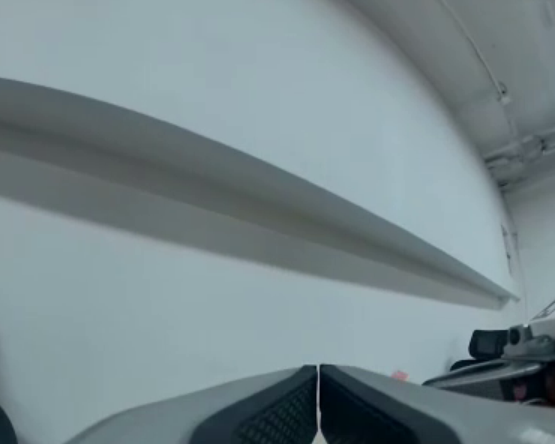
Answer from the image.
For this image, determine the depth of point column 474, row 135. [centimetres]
198.4 cm
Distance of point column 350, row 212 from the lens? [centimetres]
57.2 cm
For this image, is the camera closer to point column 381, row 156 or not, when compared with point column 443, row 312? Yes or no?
yes
